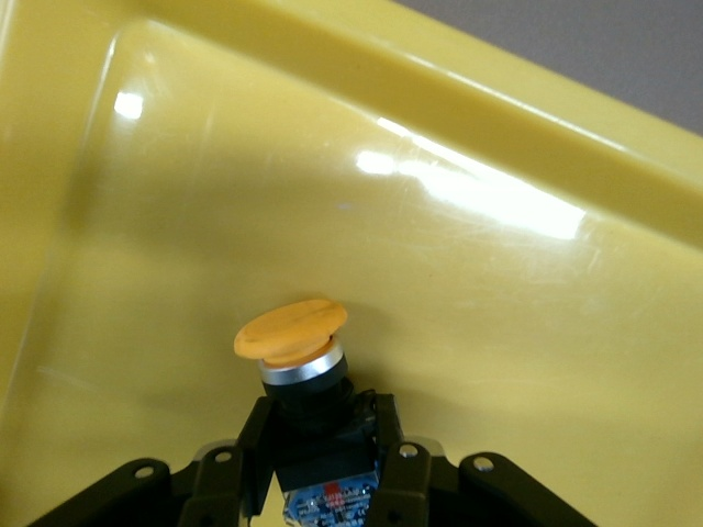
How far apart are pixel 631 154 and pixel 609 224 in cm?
3.4

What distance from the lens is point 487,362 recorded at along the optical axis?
160 millimetres

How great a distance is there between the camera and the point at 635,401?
0.161 meters

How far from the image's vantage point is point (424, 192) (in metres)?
0.151

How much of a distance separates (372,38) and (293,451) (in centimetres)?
12.6

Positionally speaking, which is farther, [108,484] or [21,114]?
[21,114]

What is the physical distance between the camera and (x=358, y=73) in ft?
0.431

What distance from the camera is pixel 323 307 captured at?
149 millimetres

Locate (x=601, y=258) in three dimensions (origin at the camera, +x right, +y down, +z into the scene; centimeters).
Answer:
(8.9, -0.2, 15.3)

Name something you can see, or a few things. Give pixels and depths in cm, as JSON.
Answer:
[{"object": "orange-yellow cap", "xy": [291, 331], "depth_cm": 13.6}]

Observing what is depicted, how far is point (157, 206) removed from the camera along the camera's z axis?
0.155 metres

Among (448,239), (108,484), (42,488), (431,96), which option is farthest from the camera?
(42,488)

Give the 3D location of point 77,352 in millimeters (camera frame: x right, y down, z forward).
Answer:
(-108, 34, 164)

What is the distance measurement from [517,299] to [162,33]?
0.157m

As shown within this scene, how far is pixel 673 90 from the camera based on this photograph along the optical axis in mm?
142

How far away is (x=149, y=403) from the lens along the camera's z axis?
166 mm

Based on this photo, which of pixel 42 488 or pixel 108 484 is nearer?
pixel 108 484

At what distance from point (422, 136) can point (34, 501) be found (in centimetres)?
21.3
